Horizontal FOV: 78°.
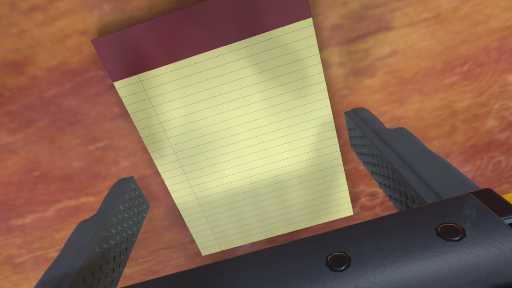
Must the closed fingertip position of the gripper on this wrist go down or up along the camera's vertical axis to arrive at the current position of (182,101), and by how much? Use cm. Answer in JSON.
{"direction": "up", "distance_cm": 3.1}

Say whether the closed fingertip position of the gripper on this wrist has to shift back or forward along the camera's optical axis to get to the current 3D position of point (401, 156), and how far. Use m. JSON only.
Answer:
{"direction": "back", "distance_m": 0.053}

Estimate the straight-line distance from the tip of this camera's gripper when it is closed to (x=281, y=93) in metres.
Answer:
0.043

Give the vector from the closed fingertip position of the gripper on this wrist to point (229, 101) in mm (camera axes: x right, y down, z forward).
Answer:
(-7, -31, 14)

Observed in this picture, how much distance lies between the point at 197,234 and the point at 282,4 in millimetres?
147

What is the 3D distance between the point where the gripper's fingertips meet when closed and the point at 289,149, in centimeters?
3.9

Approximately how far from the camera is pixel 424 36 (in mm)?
168

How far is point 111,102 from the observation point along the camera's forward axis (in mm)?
174

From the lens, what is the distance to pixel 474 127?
0.633 feet

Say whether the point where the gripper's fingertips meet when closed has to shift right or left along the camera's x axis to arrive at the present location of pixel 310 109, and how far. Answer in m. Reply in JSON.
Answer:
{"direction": "right", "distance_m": 0.037}

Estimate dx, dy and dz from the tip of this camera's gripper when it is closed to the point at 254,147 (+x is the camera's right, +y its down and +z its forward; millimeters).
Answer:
(6, -7, 26)

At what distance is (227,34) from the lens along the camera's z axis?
0.154m

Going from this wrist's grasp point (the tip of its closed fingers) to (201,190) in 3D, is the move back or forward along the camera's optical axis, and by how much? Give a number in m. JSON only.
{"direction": "forward", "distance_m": 0.037}

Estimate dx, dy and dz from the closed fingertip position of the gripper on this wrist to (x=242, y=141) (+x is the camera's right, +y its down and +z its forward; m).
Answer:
(-0.001, -0.010, 0.024)

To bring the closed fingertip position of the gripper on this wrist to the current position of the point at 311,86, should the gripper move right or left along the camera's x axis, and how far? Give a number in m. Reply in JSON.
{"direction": "right", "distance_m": 0.037}

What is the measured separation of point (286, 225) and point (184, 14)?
14.0 centimetres

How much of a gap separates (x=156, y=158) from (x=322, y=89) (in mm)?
101

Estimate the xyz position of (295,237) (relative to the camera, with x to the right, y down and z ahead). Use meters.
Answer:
(0.028, 0.066, 0.223)

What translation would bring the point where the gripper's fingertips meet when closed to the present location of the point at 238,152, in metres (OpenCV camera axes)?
(-0.003, -0.004, 0.027)

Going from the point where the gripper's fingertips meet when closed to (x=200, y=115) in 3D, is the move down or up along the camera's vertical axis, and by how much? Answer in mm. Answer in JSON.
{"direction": "up", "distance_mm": 24}
